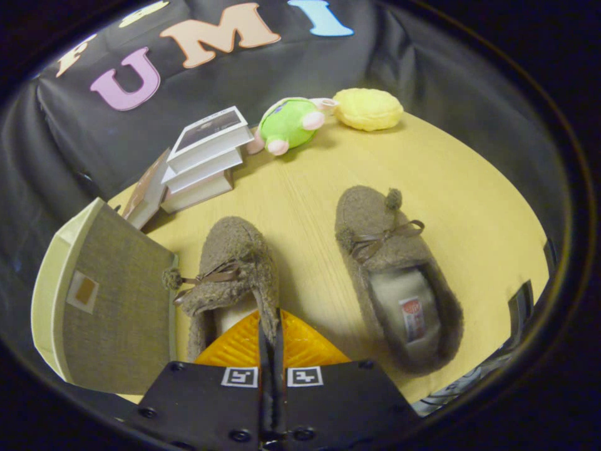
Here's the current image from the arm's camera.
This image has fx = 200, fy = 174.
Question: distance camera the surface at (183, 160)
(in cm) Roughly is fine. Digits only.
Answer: 31

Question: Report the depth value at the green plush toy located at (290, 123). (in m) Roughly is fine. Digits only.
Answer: 0.36

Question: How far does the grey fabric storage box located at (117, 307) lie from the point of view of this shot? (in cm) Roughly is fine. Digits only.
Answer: 13

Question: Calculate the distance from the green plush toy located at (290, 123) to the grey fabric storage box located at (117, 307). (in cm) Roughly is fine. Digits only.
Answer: 43

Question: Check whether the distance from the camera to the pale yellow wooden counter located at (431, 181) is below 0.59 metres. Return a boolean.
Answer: true

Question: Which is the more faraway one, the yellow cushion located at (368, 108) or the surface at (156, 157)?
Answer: surface at (156, 157)

